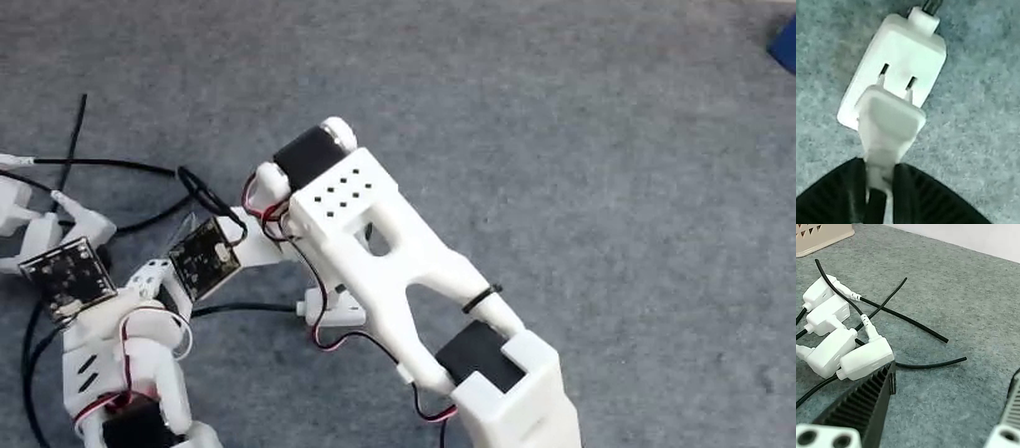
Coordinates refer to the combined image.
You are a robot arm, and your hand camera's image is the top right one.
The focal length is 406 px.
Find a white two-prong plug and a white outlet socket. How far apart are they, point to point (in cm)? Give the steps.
White two-prong plug: pixel (887, 123), depth ≈ 13.4 cm
White outlet socket: pixel (894, 64), depth ≈ 16.0 cm
Difference in the image plane ≈ 2.1 cm
Depth difference = 16.0 − 13.4 = 2.6 cm
Total distance = √(difference in the image plane² + depth difference²) = √(2.1² + 2.6²) = 3.3 cm
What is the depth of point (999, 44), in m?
0.173
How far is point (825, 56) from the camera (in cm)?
17.7
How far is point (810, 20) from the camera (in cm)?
17.0
